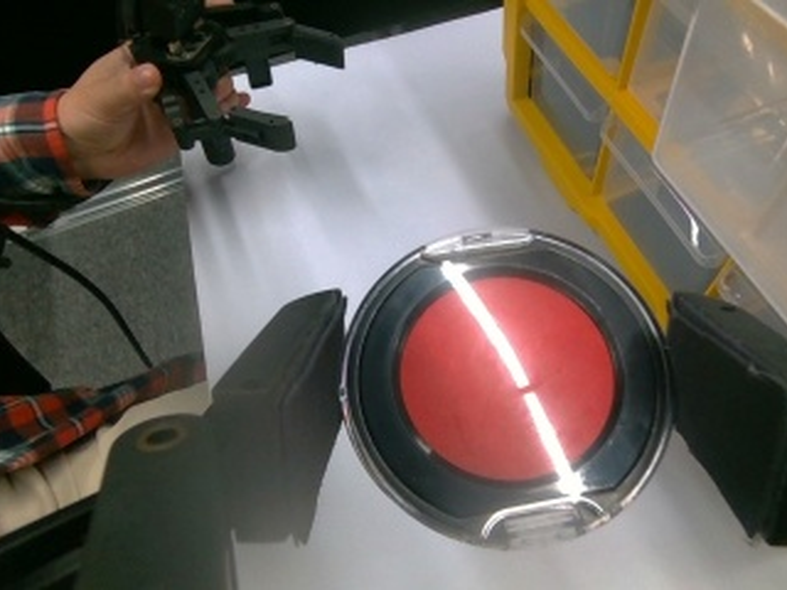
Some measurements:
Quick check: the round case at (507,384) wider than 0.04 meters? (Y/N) Y
